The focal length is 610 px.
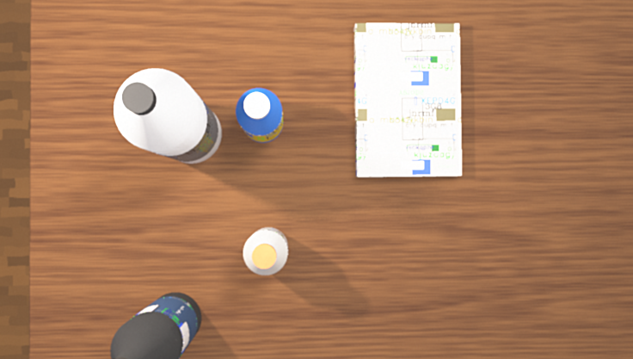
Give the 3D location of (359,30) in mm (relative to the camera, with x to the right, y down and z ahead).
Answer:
(63, -214, 876)

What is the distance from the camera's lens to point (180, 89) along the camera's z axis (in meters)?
0.64

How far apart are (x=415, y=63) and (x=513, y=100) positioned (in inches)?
6.33

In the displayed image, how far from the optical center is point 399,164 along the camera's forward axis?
87.2 centimetres

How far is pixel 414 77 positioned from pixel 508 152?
7.15 inches

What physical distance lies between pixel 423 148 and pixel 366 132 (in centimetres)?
8.5

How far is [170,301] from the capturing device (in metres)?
0.80

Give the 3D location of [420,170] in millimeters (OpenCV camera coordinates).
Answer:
(149, -12, 873)

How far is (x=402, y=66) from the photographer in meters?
0.88

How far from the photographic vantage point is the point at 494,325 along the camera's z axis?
35.14 inches

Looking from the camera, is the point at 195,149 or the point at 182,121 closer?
the point at 182,121

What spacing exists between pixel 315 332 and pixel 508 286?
29.4cm

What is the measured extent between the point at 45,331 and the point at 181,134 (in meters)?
0.42

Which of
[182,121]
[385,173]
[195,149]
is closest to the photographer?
[182,121]

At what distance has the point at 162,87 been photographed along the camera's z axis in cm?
61.2

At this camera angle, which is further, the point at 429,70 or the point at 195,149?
the point at 429,70

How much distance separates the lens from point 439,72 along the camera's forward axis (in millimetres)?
879

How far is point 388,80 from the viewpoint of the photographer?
2.871 ft

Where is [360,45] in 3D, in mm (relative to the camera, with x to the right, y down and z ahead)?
(64, -193, 875)

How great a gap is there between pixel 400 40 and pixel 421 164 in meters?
0.18

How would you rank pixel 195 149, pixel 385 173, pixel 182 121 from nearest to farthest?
pixel 182 121 < pixel 195 149 < pixel 385 173

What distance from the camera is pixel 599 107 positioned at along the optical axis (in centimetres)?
91.0
